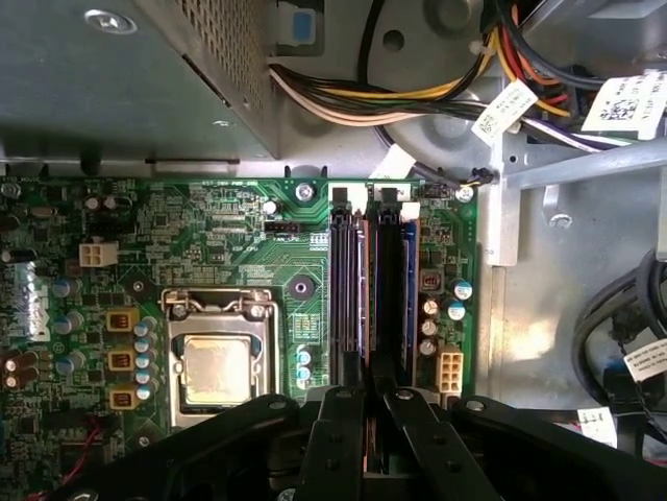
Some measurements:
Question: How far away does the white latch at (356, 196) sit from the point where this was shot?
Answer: About 0.173 m.

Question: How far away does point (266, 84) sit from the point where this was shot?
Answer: About 0.160 m.

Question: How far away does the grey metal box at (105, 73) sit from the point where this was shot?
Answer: About 0.077 m.

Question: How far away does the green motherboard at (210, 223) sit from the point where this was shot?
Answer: About 0.187 m.

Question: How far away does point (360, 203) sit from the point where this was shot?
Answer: About 0.172 m.

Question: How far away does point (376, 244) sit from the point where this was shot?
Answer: About 0.168 m.

